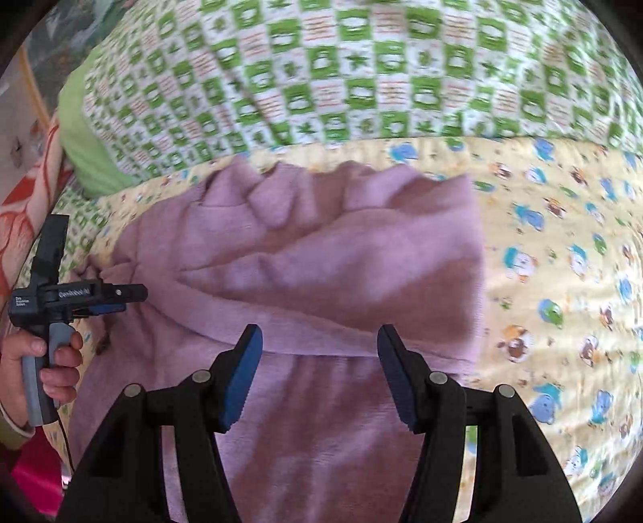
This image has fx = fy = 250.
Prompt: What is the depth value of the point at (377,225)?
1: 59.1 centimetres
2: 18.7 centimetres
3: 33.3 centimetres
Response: 2

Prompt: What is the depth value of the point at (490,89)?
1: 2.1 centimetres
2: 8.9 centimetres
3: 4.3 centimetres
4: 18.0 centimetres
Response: 4

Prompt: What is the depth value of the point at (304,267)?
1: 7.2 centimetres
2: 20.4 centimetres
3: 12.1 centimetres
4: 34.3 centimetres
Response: 2

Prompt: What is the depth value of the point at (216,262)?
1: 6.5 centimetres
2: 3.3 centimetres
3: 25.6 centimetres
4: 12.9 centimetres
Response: 3

